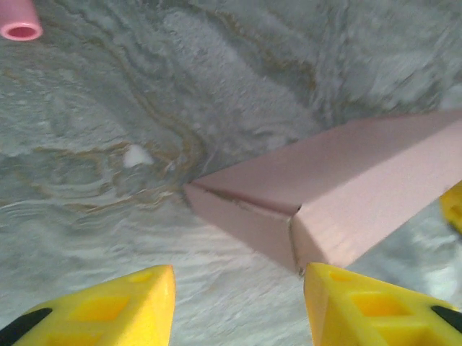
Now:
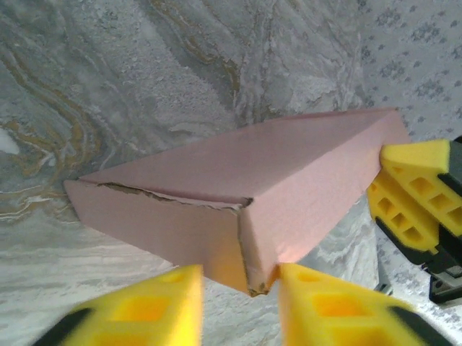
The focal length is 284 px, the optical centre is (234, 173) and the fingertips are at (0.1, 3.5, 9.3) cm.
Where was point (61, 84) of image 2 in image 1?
[174, 112]
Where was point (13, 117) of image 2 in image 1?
[148, 140]
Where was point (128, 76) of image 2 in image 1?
[218, 96]
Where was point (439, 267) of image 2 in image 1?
out of view
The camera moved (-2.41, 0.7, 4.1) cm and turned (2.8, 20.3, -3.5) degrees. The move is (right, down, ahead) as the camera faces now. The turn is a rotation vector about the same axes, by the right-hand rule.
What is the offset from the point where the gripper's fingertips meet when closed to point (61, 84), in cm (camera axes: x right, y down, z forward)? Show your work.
In image 1: (174, 112)
Lens distortion: small
Without the rotation = (174, 112) rotated by (-2.8, -20.3, 3.5) degrees = (61, 111)
Parallax in y = 111 − 84 = 27 px
Pixels from centre = 111 − 173 = -62 px
Depth = (focal length × move down − pixels from centre × move ahead) ÷ parallax = (284 × 0.7 − (-62) × 4.1) ÷ 27 = (198.8 − (-254.2)) ÷ 27 = 453 ÷ 27 = 16.8 cm
Right of the camera ≈ -10.4 cm
Down from the camera ≈ -5.3 cm
Offset = (right, down, depth) − fingertips = (-10.4, -5.3, 16.8) − (0.1, 3.5, 9.3) = (-10.5, -8.8, 7.5) cm
Between the fingers? no
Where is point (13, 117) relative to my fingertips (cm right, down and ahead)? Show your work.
In image 1: (148, 140)
Lens distortion: small
Without the rotation = (148, 140) rotated by (-2.8, -20.3, 3.5) degrees = (22, 139)
Parallax in y = 139 − 117 = 22 px
Pixels from centre = 139 − 173 = -34 px
Depth = (focal length × move down − pixels from centre × move ahead) ÷ parallax = (284 × 0.7 − (-34) × 4.1) ÷ 22 = (198.8 − (-139.4)) ÷ 22 = 338.2 ÷ 22 = 15.4 cm
Right of the camera ≈ -12.2 cm
Down from the camera ≈ -3.1 cm
Offset = (right, down, depth) − fingertips = (-12.2, -3.1, 15.4) − (0.1, 3.5, 9.3) = (-12.3, -6.6, 6.1) cm
Between the fingers? no
